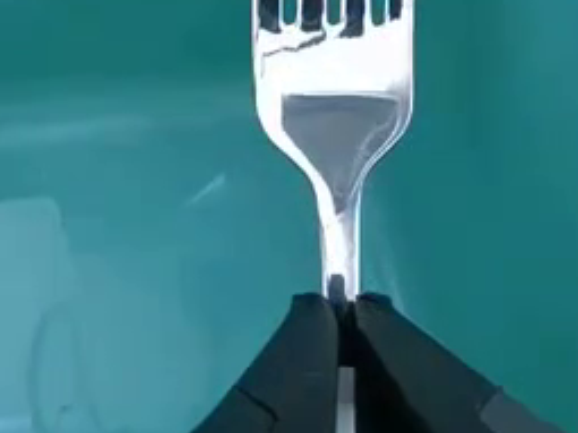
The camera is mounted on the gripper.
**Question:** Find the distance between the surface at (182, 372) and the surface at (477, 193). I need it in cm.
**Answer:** 7.5 cm

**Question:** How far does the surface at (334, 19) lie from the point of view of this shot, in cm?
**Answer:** 11.4 cm

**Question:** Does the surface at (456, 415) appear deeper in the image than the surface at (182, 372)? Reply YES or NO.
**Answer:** NO

